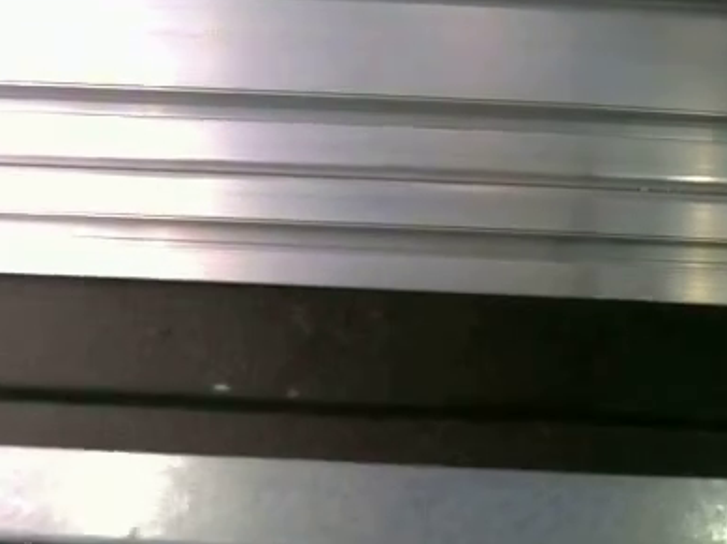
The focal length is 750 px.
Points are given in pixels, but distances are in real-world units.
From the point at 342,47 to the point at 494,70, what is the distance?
4.7 centimetres

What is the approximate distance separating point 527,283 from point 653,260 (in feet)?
0.132

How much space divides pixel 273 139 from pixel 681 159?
128 mm

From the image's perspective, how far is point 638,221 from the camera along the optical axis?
0.229 m

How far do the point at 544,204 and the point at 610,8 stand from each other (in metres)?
0.065

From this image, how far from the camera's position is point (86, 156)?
0.244 metres

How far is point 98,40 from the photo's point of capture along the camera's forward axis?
0.804ft

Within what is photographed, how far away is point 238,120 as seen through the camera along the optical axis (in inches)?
9.49

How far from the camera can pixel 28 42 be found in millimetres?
247

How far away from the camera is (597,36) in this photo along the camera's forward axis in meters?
0.232

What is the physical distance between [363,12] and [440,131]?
0.044 m

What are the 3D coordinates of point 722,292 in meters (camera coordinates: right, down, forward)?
(0.112, 0.006, 0.222)

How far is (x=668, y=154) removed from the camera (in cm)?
22.9

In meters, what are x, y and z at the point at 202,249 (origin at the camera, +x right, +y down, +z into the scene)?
(-0.050, -0.007, 0.240)

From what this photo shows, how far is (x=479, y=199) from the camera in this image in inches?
9.21

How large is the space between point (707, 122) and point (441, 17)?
90 millimetres

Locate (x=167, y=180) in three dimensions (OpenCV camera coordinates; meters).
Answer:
(-0.061, -0.028, 0.243)

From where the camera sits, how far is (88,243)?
243mm
